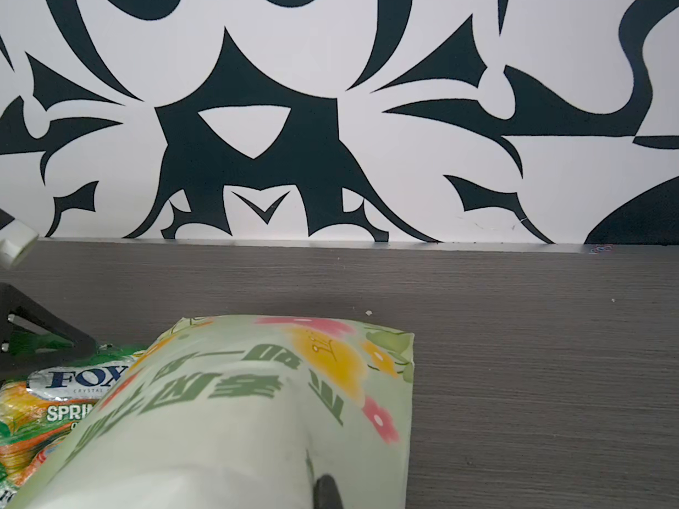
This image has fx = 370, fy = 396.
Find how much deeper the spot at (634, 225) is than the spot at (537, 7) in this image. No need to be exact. ~13 cm
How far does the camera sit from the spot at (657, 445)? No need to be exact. ~32 cm
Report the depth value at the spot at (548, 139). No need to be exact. ~45 cm
